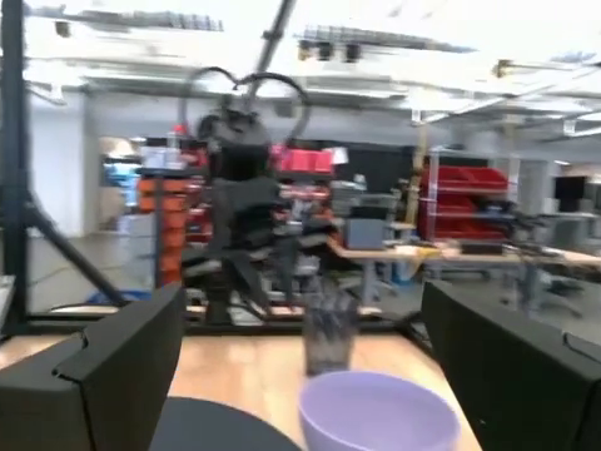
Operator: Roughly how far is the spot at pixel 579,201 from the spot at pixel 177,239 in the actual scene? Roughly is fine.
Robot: 462 centimetres
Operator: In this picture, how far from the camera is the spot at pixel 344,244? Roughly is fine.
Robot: 251 centimetres
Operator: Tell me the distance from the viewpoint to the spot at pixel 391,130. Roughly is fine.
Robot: 520 centimetres
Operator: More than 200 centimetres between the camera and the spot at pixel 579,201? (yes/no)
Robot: Yes
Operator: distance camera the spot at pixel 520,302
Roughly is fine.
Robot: 300 centimetres
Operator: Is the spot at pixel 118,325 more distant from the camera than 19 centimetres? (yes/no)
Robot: No
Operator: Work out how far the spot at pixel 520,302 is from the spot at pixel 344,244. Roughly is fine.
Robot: 143 centimetres
